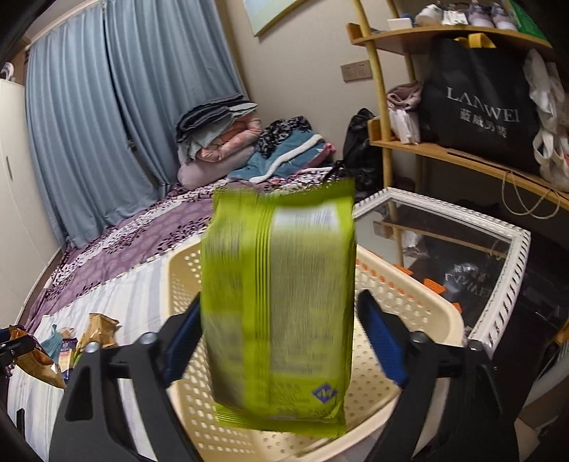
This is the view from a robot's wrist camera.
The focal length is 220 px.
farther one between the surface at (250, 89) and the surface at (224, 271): the surface at (250, 89)
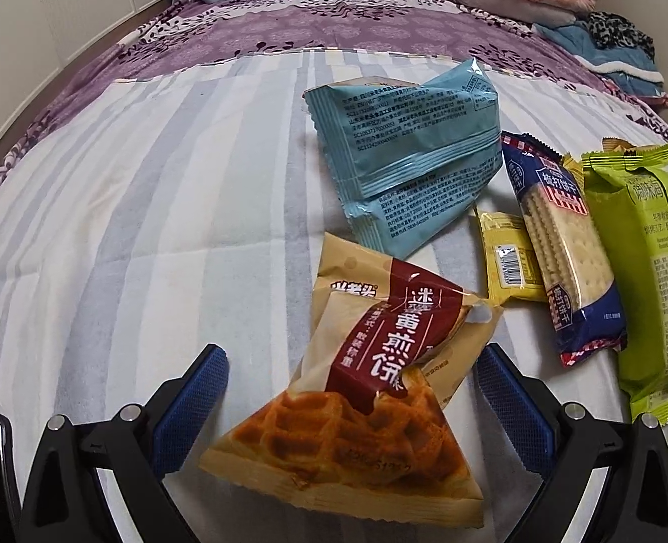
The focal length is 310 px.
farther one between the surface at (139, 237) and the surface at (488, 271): the surface at (139, 237)
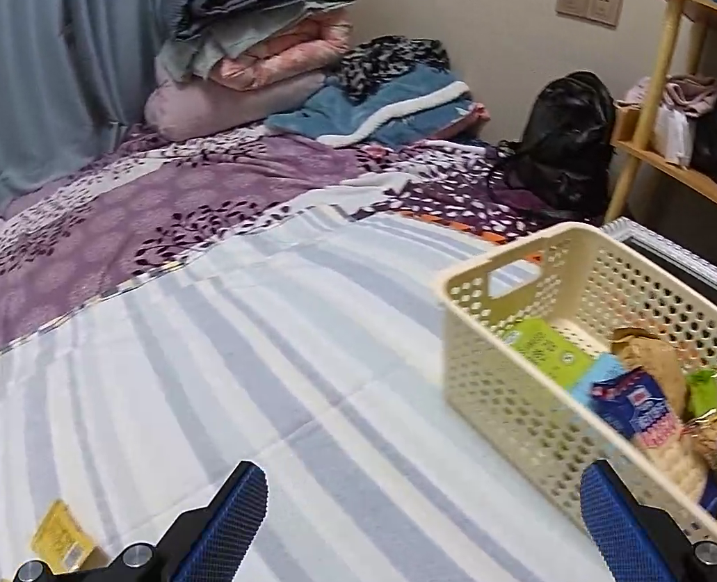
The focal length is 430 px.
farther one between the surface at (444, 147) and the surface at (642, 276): the surface at (444, 147)
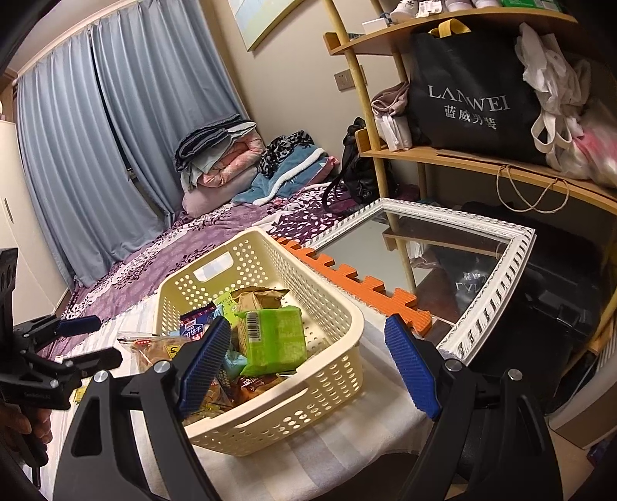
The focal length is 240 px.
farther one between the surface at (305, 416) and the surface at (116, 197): the surface at (116, 197)
